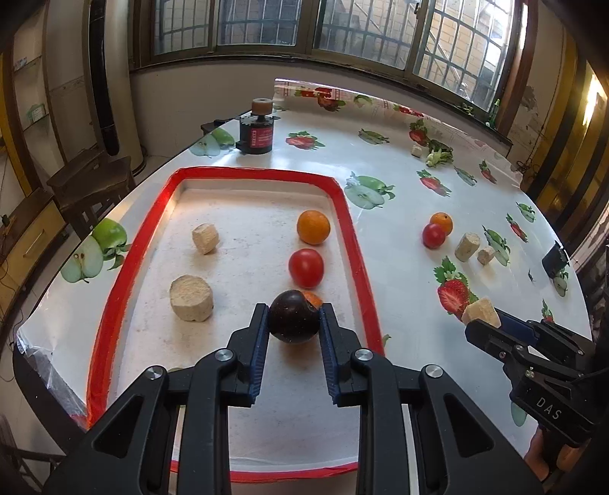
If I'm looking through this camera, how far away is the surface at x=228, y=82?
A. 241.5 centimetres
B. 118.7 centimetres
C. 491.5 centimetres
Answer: B
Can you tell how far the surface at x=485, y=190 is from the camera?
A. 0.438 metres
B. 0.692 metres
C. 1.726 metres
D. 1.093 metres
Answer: A
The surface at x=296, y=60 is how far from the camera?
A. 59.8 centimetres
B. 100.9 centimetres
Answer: B
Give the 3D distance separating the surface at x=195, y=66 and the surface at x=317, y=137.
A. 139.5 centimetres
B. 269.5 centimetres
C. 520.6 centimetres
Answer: A
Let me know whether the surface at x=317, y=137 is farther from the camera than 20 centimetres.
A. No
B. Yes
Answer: B
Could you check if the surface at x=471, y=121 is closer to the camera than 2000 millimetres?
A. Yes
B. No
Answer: A
